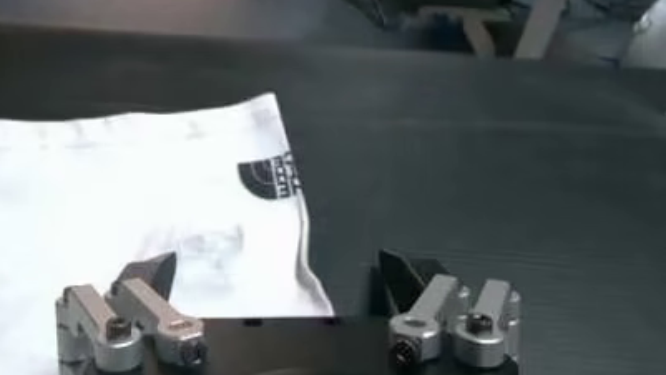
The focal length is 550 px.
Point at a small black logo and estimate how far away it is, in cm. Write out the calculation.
Position in the image: (268, 175)
Edges: (242, 184), (296, 172)
Apparent span = √((296 - 242)² + (184 - 172)²) = 55 px
Physical span ≈ 2.6 cm
Depth = focal length × physical span / apparent span = 550 × 2.6 / 55 = 26.0 cm
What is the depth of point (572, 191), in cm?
25.4
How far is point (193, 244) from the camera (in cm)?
22.6
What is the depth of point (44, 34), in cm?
34.5
